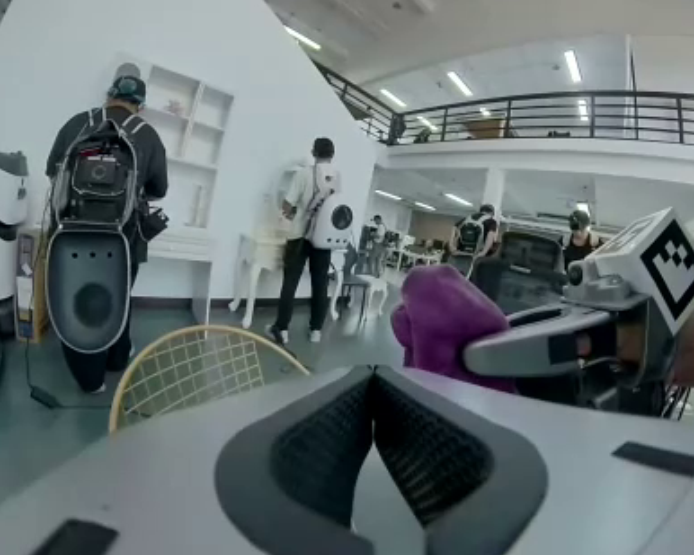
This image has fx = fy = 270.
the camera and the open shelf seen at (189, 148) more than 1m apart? Yes.
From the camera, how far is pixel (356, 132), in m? ~2.95m.
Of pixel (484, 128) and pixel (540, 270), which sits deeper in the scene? Pixel (484, 128).
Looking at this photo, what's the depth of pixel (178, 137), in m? ~1.81m.
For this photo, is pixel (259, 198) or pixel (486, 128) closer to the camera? Pixel (259, 198).
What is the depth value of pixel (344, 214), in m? ~2.26m.
